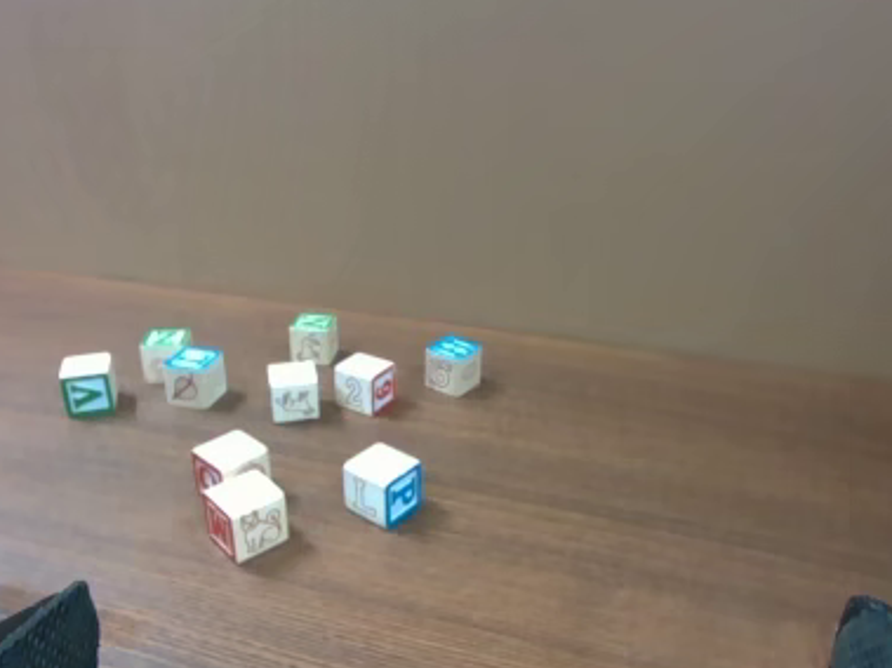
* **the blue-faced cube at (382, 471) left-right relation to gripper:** Left
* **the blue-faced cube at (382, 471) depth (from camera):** 399mm
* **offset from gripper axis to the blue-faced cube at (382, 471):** 45mm to the left, then 151mm down
